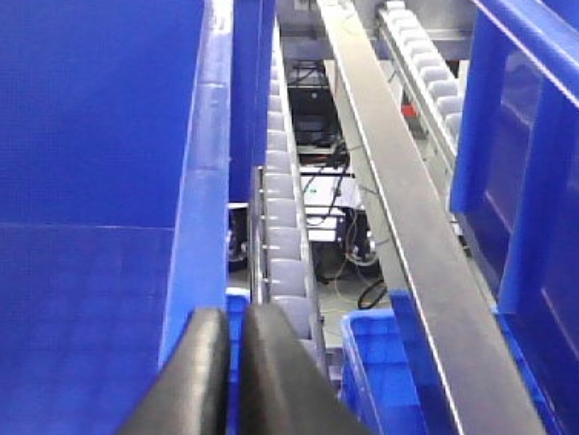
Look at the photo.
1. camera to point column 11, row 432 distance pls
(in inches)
13.5
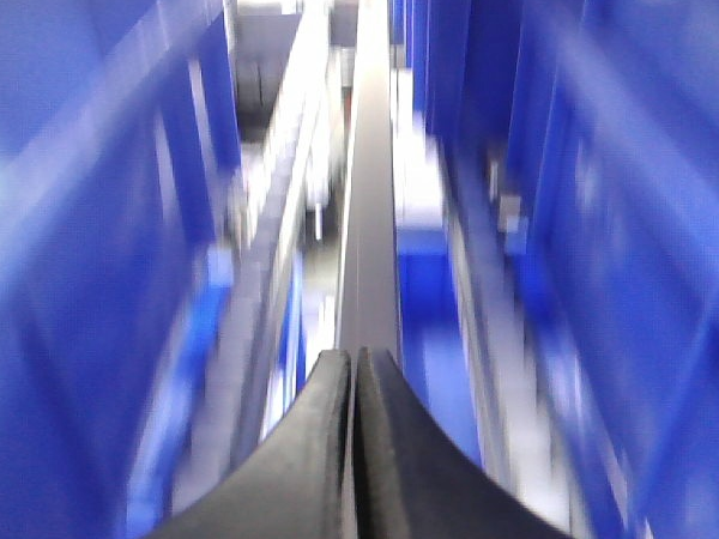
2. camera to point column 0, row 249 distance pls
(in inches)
7.0
